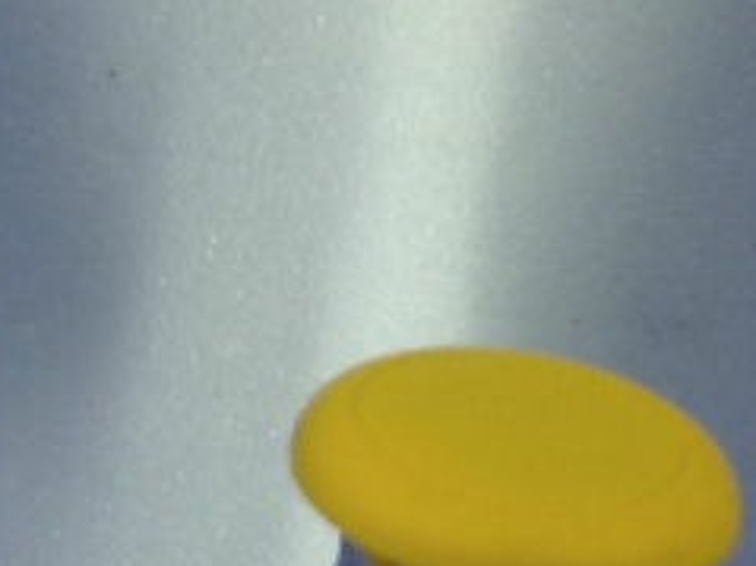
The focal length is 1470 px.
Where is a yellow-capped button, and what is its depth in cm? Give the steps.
Position in the image: (526, 491)
Edge pixels: (305, 490), (738, 490)
Apparent size = 738 - 305 = 433 px
Actual size ~ 4.2 cm
Depth = focal length * actual size / apparent size = 1470 * 4.2 / 433 = 14.3 cm
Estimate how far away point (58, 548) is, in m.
0.23
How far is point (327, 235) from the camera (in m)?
0.22
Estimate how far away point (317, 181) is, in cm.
22.3
